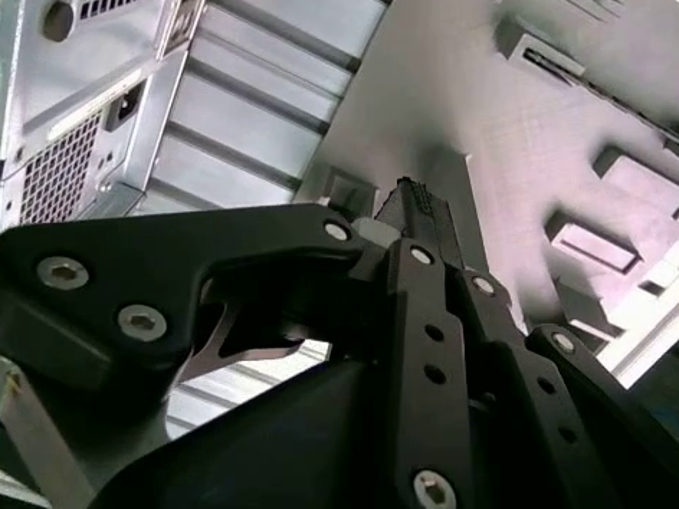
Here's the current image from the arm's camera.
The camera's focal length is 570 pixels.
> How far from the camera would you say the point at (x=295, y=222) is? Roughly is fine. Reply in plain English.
It's about 116 millimetres away.
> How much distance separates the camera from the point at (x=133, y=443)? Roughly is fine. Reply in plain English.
74 millimetres, roughly.
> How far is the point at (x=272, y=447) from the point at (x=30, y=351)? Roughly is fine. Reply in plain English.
Approximately 34 millimetres.
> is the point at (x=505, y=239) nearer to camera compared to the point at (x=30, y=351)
Nope
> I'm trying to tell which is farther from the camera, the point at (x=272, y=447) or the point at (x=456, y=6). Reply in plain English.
The point at (x=456, y=6) is farther.
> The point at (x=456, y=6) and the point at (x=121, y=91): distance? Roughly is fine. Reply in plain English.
I get 163 millimetres.
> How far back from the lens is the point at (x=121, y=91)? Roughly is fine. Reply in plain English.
225 millimetres, roughly.
